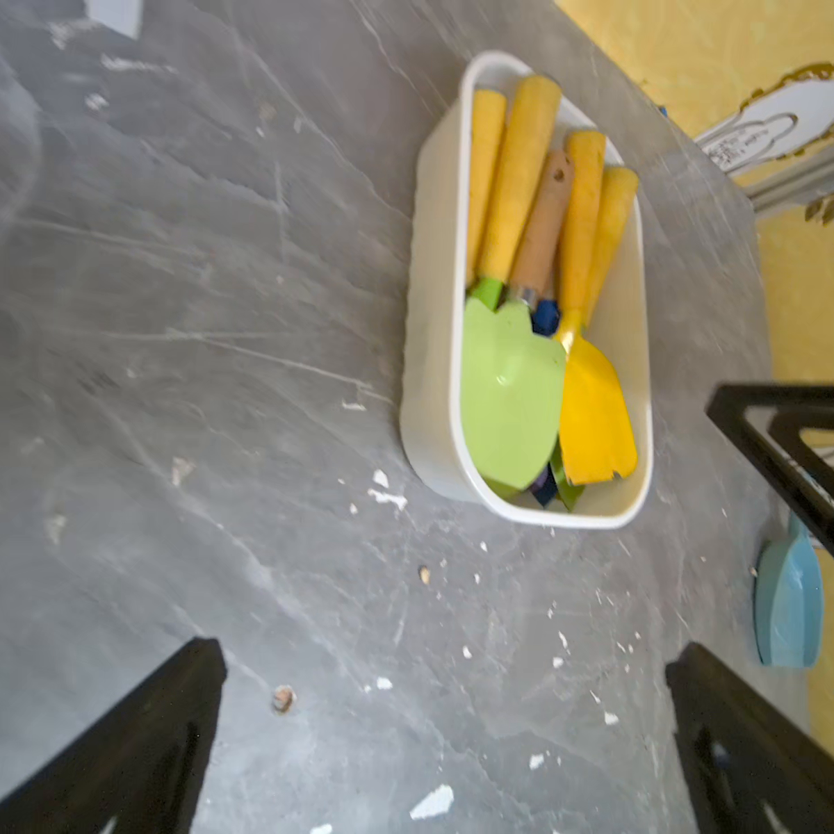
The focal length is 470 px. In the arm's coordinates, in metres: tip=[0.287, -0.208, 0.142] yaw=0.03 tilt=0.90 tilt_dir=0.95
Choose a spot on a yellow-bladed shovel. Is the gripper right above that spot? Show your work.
Yellow-bladed shovel: pixel (595, 425)
Spot straight below the gripper: (242, 584)
Error right in the image ~ 0.192 m
Error up in the image ~ 0.077 m
Image right, in the arm's axes = (cos(yaw), sin(yaw)) = (cos(0.03), sin(0.03)) = (1.000, 0.030)
Image up, in the arm's axes = (-sin(yaw), cos(yaw)) = (-0.030, 1.000)
Move = error right * image right + error up * image up = 0.192 * (1.000, 0.030) + 0.077 * (-0.030, 1.000) = (0.190, 0.083) m
Target = tip + move = (0.287, -0.208) + (0.190, 0.083) = (0.477, -0.125) m
Distance to move = sqrt(0.190**2 + 0.083**2) = 0.207 m
Lined up (within 0.02 m)? 0.207 >= 0.02, so no
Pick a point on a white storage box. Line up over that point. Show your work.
White storage box: pixel (418, 290)
Spot straight below the gripper: (242, 584)
Error right in the image ~ 0.077 m
Error up in the image ~ 0.141 m
Image right, in the arm's axes = (cos(yaw), sin(yaw)) = (cos(0.03), sin(0.03)) = (1.000, 0.030)
Image up, in the arm's axes = (-sin(yaw), cos(yaw)) = (-0.030, 1.000)
Move = error right * image right + error up * image up = 0.077 * (1.000, 0.030) + 0.141 * (-0.030, 1.000) = (0.073, 0.143) m
Target = tip + move = (0.287, -0.208) + (0.073, 0.143) = (0.360, -0.065) m
Distance to move = sqrt(0.073**2 + 0.143**2) = 0.161 m
Lined up before moving (within 0.02 m)? 0.161 >= 0.02, so no
